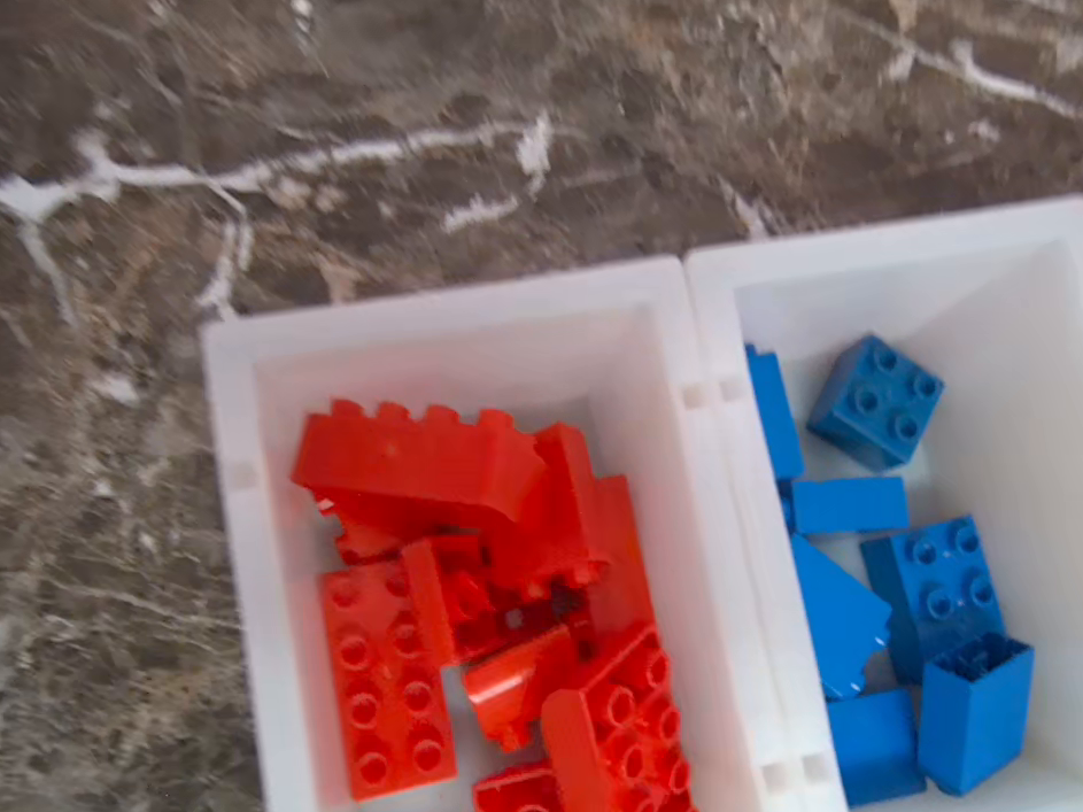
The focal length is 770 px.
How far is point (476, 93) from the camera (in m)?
0.283
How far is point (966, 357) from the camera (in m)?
0.248
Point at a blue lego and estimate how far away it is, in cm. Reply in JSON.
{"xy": [868, 416], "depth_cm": 25.9}
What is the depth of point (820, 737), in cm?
18.4
